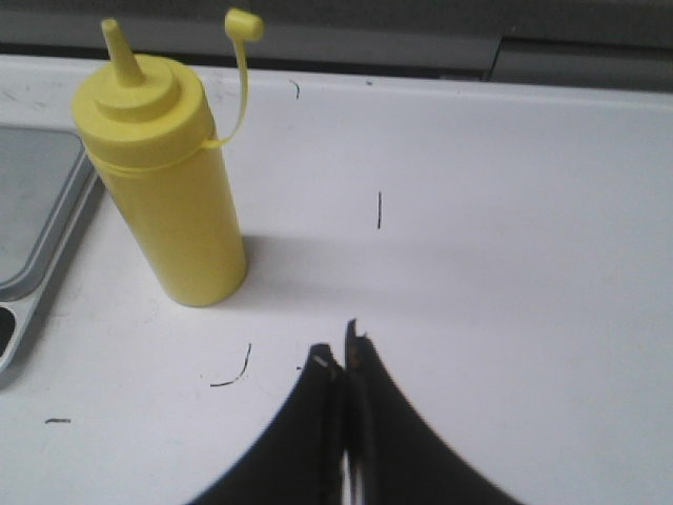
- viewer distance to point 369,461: 7.0 centimeters.
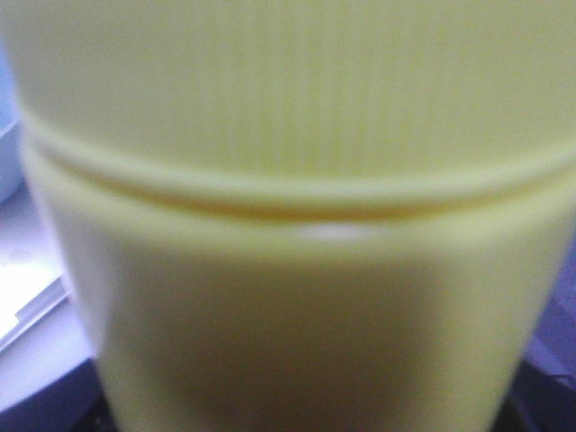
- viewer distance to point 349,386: 7.9 centimeters.
